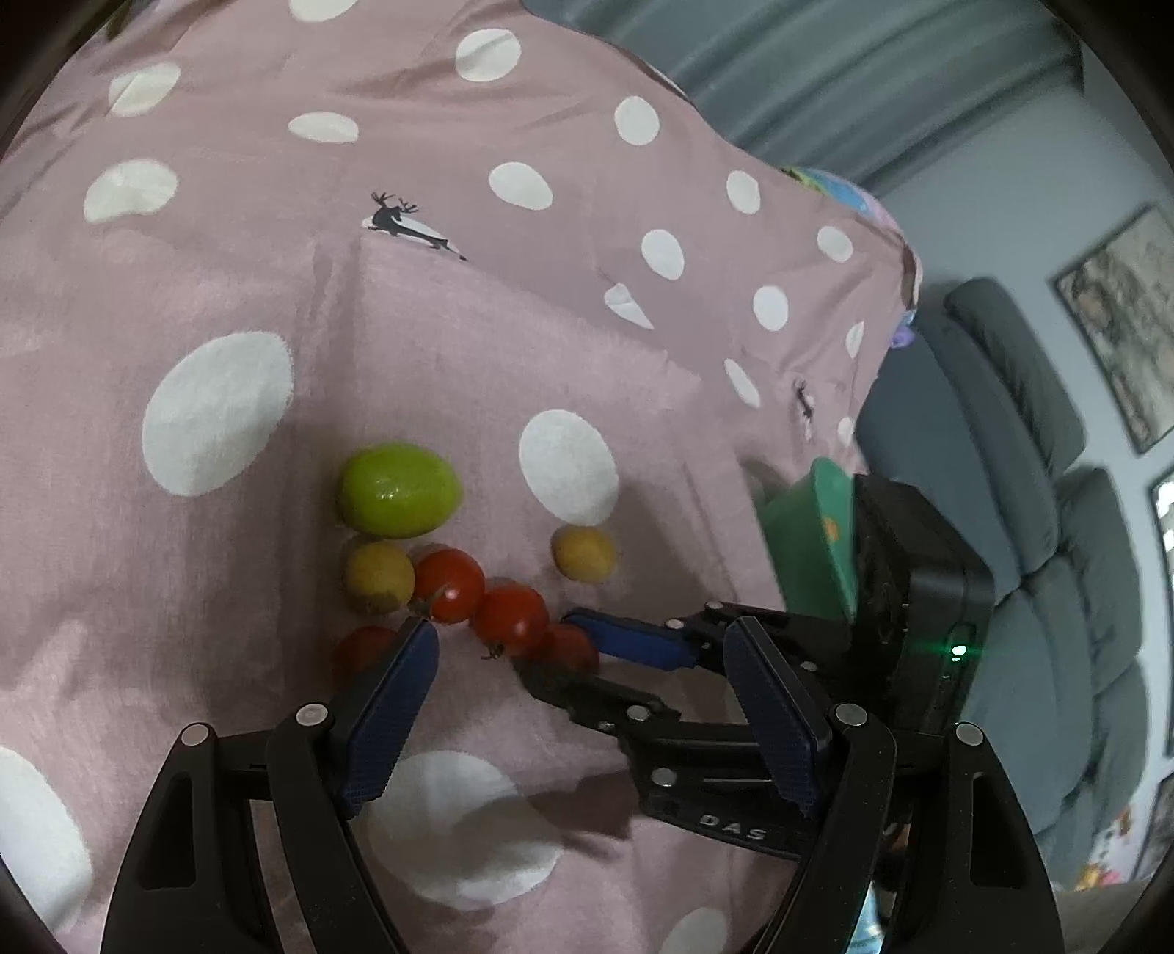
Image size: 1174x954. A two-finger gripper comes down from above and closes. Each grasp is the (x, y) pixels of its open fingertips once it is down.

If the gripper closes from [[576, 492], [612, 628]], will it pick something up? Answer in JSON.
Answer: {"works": false, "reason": "blocked"}

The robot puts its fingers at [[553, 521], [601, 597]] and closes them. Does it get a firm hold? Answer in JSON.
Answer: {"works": true}

